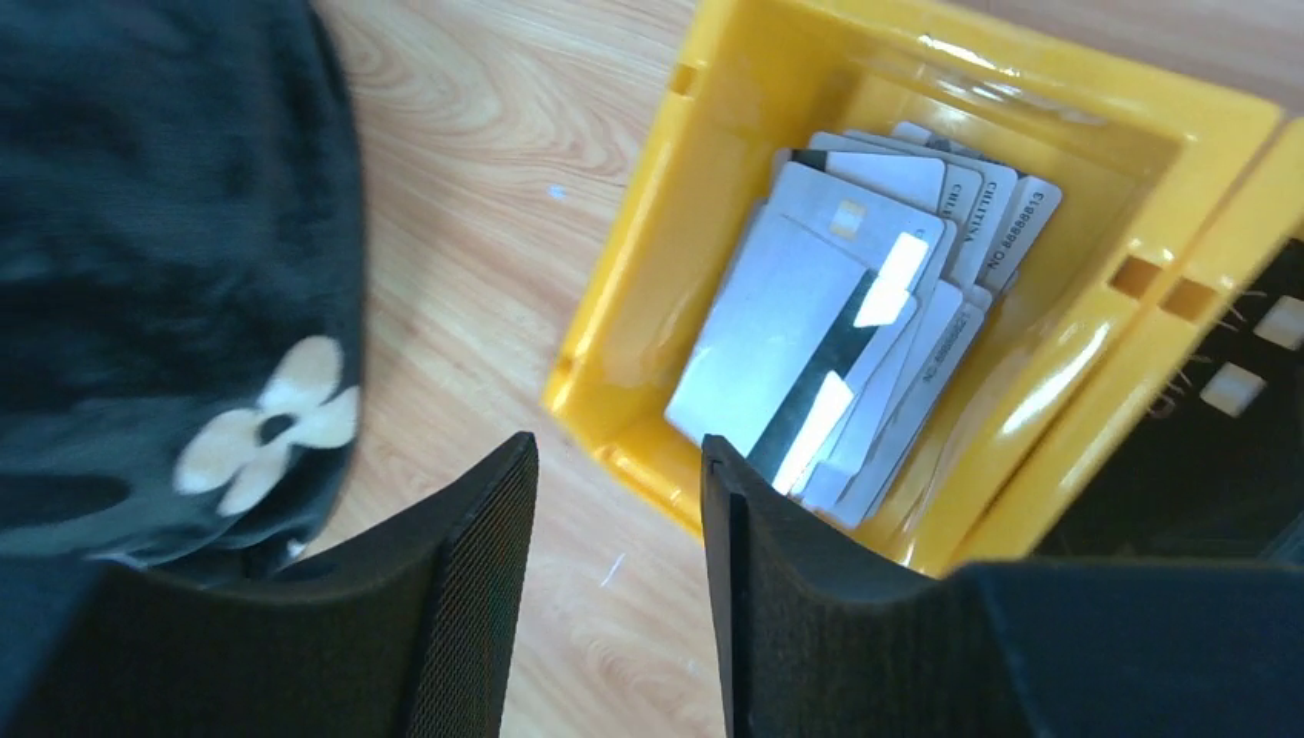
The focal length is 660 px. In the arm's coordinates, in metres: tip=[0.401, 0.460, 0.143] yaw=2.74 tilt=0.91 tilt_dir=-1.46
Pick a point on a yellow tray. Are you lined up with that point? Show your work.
Yellow tray: pixel (646, 300)
Where the gripper would land if lowered vertically: (771, 398)
Offset right in the image ≈ -0.027 m
Offset up in the image ≈ 0.033 m
Image right, in the arm's axes = (cos(yaw), sin(yaw)) = (cos(2.74), sin(2.74)) = (-0.920, 0.391)
Image up, in the arm's axes = (-sin(yaw), cos(yaw)) = (-0.391, -0.920)
Move = offset right * image right + offset up * image up = -0.027 * (-0.920, 0.391) + 0.033 * (-0.391, -0.920) = (0.012, -0.041) m
New position = tip + move = (0.401, 0.460) + (0.012, -0.041) = (0.413, 0.419) m
Length of the move = sqrt(0.012^2 + (-0.041)^2) = 0.043 m
Lined up (within 0.02 m)? 0.043 >= 0.02, so no
